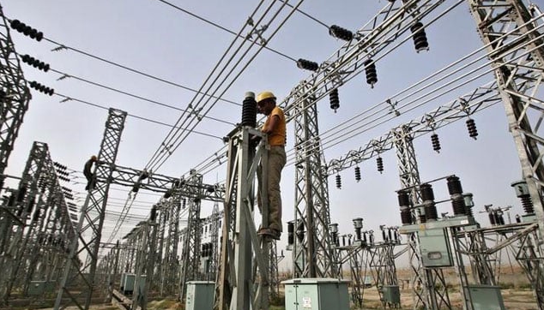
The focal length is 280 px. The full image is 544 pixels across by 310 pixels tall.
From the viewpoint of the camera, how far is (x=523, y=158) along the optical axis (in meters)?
4.93

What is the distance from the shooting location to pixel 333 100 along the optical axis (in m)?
8.41

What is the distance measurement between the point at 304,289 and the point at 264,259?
5.03 meters

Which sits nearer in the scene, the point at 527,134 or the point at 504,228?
the point at 527,134

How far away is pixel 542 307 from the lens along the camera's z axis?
11281mm

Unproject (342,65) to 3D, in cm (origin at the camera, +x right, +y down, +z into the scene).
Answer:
(195, -247, 764)

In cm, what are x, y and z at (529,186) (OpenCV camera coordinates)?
(442, 53, 482)

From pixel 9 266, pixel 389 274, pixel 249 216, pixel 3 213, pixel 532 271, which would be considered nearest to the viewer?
pixel 249 216

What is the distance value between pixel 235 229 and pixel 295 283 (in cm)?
556

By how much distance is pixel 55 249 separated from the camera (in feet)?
84.1

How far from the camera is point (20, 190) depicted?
38.7 ft

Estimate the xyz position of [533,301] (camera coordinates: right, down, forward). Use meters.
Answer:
(17.64, 9.93, 19.16)

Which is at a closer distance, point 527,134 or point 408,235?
point 527,134

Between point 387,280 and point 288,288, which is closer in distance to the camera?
point 288,288

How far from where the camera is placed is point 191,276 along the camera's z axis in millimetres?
22393

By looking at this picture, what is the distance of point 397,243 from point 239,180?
72.5 ft

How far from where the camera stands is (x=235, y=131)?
13.6 ft

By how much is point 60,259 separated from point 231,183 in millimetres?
41601

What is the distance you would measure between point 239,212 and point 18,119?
41.2 ft

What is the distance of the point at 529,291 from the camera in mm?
26778

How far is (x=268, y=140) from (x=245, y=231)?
133 centimetres

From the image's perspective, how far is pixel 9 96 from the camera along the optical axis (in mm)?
10837

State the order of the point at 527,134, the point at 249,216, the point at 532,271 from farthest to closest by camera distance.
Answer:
the point at 532,271, the point at 527,134, the point at 249,216
